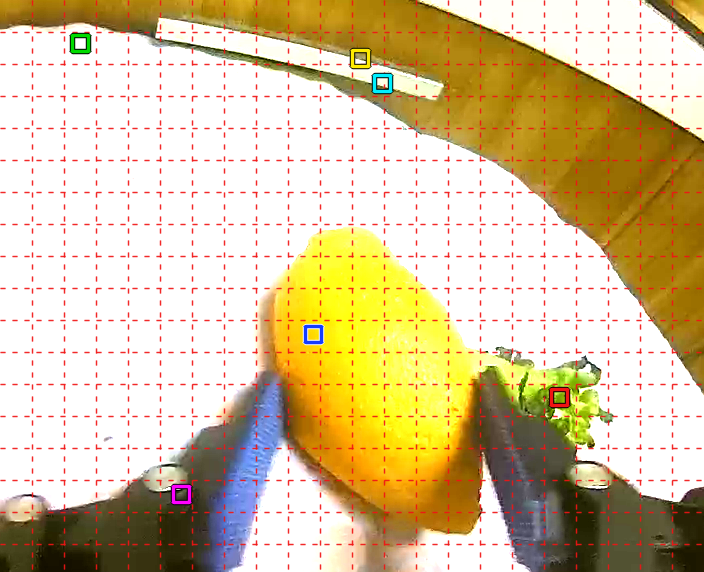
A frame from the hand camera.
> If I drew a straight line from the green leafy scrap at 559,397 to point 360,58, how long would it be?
Approximately 17.5 cm
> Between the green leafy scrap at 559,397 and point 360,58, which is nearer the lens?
The green leafy scrap at 559,397
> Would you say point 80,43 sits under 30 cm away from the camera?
Yes
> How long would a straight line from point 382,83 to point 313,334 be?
Approximately 15.9 cm
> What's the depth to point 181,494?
Approximately 7.8 cm
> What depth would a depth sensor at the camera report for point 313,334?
Approximately 11.8 cm
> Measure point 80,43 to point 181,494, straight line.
Approximately 19.0 cm
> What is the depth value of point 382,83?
Approximately 22.9 cm
